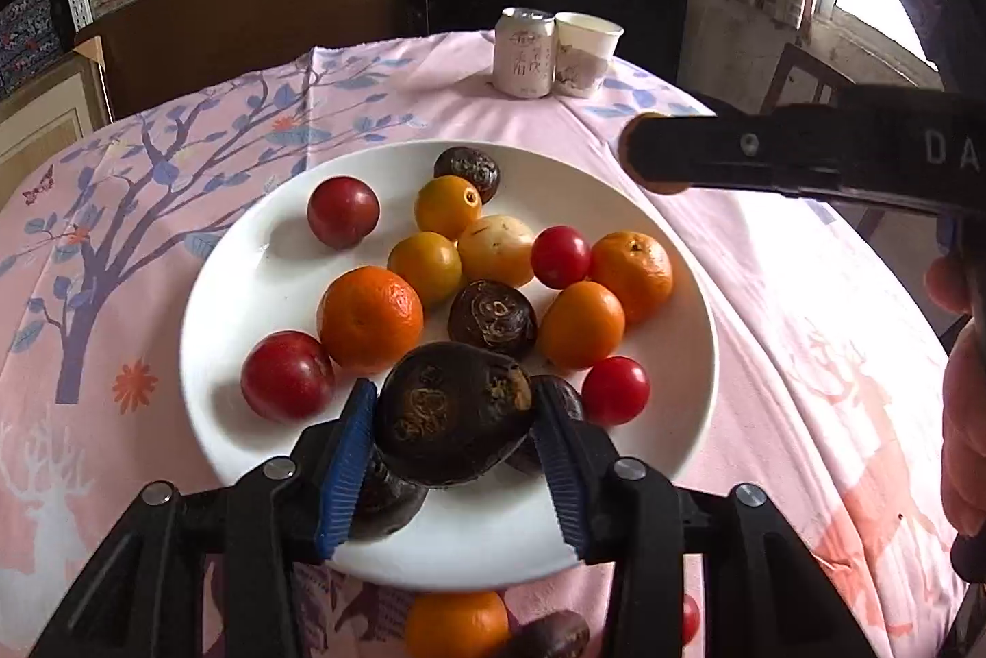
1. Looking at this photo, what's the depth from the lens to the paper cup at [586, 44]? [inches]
Its depth is about 14.2 inches.
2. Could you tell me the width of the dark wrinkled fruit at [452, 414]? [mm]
Looks like 40 millimeters.
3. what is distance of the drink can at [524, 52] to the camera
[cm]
Maybe 36.6 centimeters.
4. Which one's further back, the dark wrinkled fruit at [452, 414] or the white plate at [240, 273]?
The white plate is the farther one.
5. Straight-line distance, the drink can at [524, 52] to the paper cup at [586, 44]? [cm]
Around 6.6 centimeters, point to point.
